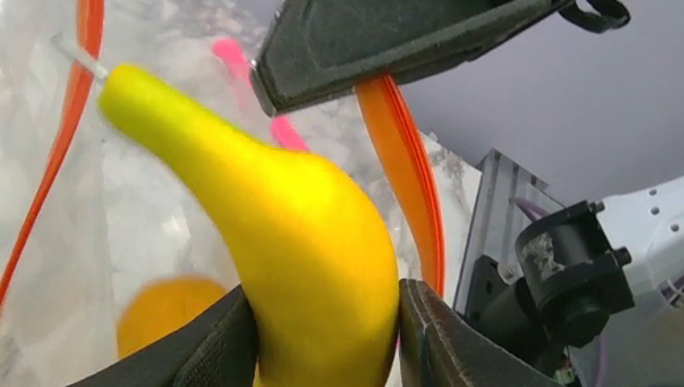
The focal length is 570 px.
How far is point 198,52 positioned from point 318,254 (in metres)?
0.510

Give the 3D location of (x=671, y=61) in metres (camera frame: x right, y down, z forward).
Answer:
(0.359, -0.144, 0.617)

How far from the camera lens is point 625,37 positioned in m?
0.619

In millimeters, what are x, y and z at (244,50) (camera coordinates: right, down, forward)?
(-105, -154, 630)

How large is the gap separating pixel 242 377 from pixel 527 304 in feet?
1.243

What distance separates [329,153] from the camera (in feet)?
1.893

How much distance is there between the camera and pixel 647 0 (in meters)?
0.591

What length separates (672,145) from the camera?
2.192ft

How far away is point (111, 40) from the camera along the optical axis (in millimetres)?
536

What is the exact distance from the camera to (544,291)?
40.9 cm

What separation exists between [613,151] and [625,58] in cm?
12.0

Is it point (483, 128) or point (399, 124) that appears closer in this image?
point (399, 124)

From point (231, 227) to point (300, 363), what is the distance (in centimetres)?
3.5

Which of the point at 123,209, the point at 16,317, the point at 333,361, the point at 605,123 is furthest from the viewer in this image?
the point at 605,123

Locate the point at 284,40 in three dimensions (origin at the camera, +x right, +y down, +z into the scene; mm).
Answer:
(-13, -36, 136)

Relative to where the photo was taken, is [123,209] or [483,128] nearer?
[123,209]

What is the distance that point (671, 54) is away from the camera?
612 millimetres

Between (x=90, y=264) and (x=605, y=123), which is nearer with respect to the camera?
(x=90, y=264)

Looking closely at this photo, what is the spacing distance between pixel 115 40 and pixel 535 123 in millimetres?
485

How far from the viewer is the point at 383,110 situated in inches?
6.13

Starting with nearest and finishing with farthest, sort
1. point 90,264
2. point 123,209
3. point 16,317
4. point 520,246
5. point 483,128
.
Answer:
point 16,317, point 90,264, point 123,209, point 520,246, point 483,128

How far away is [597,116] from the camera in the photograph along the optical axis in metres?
0.681

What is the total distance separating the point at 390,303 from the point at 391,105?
0.179 feet
